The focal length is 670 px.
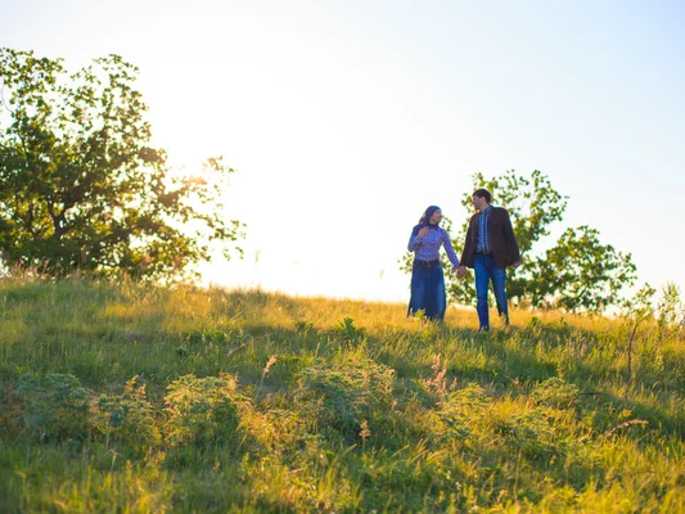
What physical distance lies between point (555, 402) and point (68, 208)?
2146cm

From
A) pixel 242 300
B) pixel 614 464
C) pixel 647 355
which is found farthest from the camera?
pixel 242 300

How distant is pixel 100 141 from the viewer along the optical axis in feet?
79.8

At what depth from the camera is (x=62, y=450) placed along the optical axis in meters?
4.98

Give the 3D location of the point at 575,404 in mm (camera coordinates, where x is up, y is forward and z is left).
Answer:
(-1532, 6967, -2421)

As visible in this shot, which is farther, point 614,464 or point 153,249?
point 153,249

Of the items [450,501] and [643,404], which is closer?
[450,501]

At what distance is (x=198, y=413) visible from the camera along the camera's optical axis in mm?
5620

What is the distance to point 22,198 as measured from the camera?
23.4 m

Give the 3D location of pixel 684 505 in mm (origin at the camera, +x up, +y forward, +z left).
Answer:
(-1792, 4831, -2463)

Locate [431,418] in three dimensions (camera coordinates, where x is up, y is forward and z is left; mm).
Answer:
(-1464, 6060, -805)

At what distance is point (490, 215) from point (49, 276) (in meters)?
8.39

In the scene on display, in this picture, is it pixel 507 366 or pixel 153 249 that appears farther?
pixel 153 249

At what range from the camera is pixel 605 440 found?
599 cm

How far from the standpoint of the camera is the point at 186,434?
5424mm

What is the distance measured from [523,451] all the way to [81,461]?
11.6 feet

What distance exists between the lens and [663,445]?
6.16 metres

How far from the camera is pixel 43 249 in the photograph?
22005mm

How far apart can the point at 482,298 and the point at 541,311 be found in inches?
160

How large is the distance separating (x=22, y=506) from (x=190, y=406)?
1798mm

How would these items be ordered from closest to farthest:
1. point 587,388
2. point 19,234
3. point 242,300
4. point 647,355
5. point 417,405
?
1. point 417,405
2. point 587,388
3. point 647,355
4. point 242,300
5. point 19,234

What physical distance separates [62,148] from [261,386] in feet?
66.3

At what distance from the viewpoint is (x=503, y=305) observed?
1097 cm
